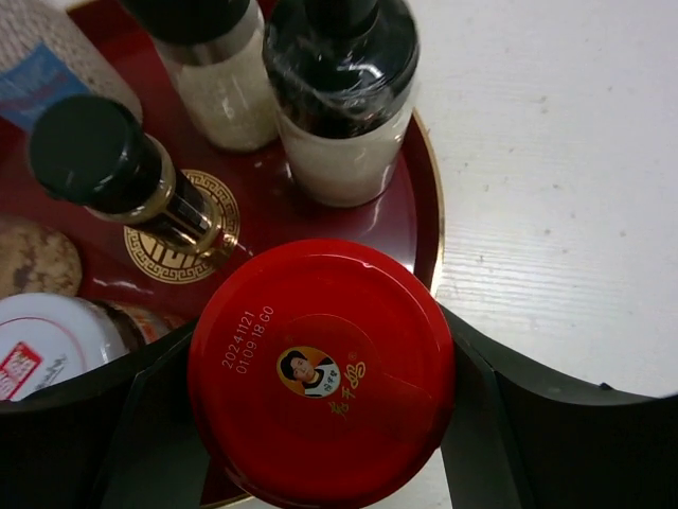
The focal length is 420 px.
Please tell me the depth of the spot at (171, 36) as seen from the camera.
About 16.0 centimetres

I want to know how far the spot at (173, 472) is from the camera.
About 9.6 centimetres

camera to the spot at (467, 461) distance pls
About 9.7 centimetres

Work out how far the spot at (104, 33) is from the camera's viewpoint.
About 26.7 centimetres

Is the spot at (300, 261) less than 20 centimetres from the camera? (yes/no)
Yes

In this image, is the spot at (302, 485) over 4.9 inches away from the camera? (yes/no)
No

